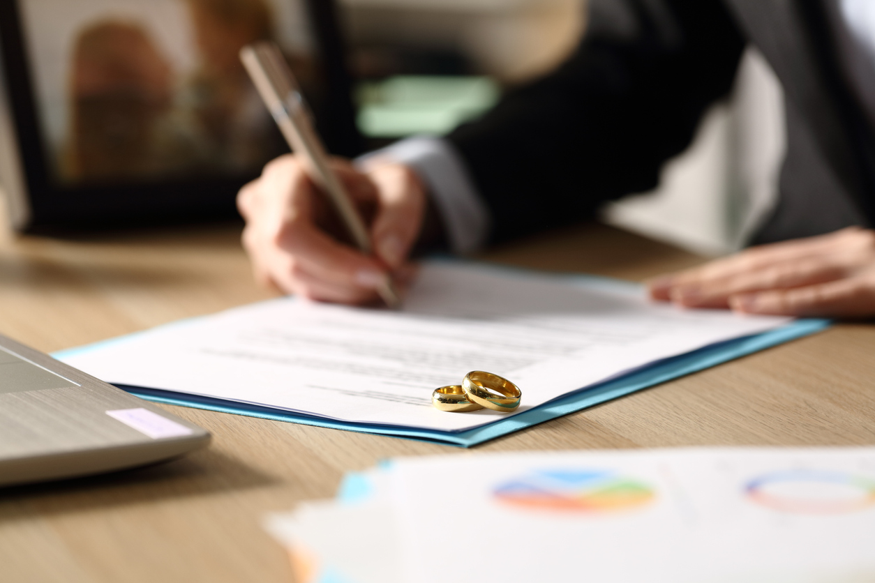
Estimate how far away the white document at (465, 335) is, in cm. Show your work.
Opposite edges: (65, 362), (787, 321)
Actual size ~ 24.1 cm
Size in the image = sqrt((787 - 65)**2 + (362 - 321)**2) = 723 px
Focal length ~ 2130 px
Depth = focal length * actual size / size in the image = 2130 * 24.1 / 723 = 71.0 cm
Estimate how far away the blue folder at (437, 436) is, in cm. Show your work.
Opposite edges: (130, 392), (831, 324)
Actual size ~ 21.8 cm
Size in the image = sqrt((831 - 130)**2 + (392 - 324)**2) = 704 px
Depth = focal length * actual size / size in the image = 2130 * 21.8 / 704 = 66.0 cm
